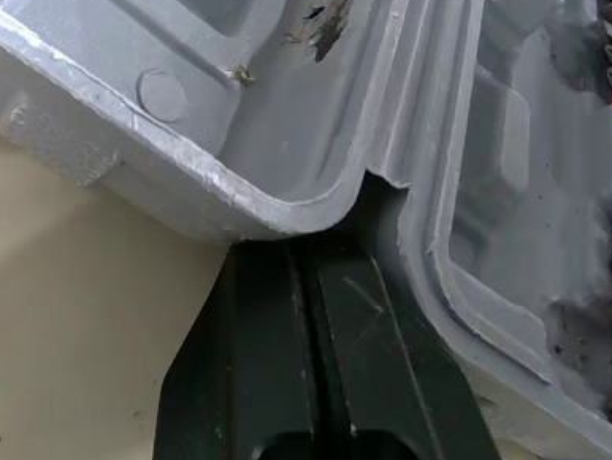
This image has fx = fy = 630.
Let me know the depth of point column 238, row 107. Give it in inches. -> About 3.9 in
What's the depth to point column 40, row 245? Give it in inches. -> About 3.0 in
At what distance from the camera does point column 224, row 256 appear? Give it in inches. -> About 3.7 in
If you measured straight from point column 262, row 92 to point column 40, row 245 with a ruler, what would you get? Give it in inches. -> About 1.7 in
